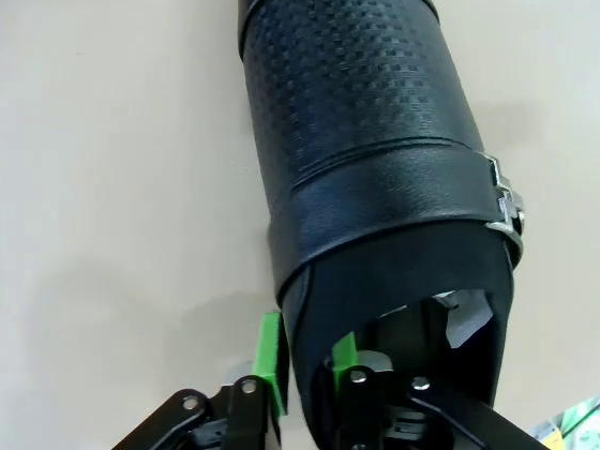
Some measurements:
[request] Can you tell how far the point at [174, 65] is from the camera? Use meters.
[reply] 0.162 meters.
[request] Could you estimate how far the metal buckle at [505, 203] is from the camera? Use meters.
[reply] 0.099 meters.
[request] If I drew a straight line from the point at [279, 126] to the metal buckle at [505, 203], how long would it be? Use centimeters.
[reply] 7.0 centimeters.
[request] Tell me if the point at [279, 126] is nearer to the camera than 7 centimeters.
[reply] No.
